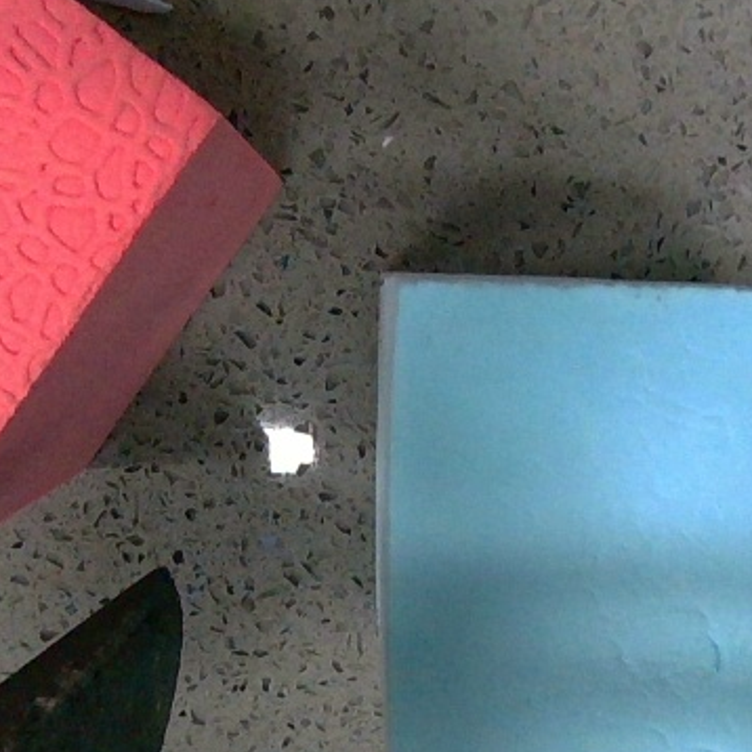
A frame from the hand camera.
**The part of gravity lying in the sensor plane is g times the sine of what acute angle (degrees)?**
6 deg.

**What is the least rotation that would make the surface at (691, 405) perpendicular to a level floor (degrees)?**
88 deg.

